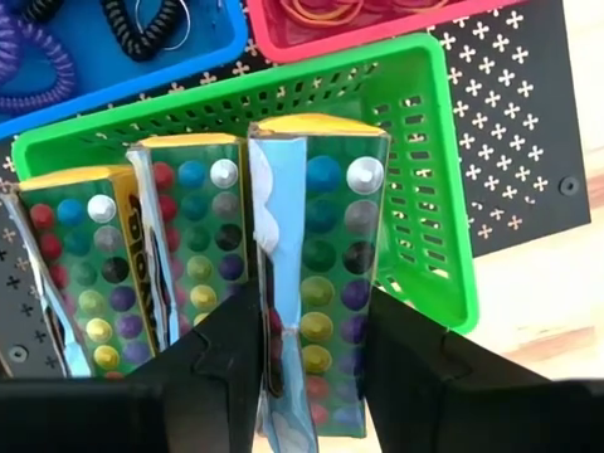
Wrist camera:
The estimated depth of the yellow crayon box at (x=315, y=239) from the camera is 7.7 centimetres.
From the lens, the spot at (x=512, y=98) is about 20.4 centimetres away.
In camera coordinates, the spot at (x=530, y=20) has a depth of 19.7 centimetres.
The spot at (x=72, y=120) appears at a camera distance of 13.1 centimetres.
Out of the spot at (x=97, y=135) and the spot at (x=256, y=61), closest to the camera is the spot at (x=97, y=135).
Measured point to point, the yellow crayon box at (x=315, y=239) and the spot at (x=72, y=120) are 10.4 centimetres apart.
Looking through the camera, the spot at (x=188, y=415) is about 4.3 centimetres away.
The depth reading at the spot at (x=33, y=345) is 20.3 centimetres.
